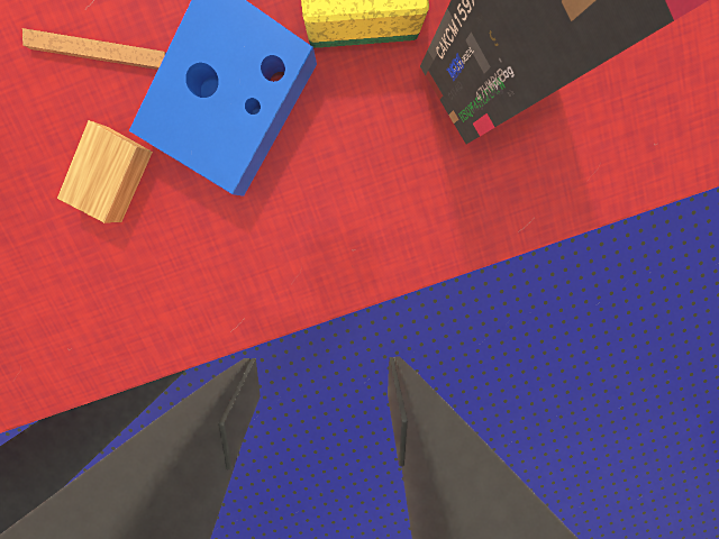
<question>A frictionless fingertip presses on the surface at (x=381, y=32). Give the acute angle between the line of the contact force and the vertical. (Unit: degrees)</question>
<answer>88</answer>
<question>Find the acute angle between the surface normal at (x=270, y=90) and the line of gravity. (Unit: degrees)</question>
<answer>0</answer>
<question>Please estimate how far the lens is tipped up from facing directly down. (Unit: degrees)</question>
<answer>10</answer>
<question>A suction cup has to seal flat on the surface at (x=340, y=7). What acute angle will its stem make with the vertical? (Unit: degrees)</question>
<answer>0</answer>
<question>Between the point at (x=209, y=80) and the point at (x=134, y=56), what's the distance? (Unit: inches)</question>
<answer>2</answer>
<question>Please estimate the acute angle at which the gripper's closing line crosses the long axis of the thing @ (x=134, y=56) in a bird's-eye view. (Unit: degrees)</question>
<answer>8</answer>
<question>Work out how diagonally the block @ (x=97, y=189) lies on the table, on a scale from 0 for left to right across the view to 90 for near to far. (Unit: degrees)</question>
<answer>60</answer>
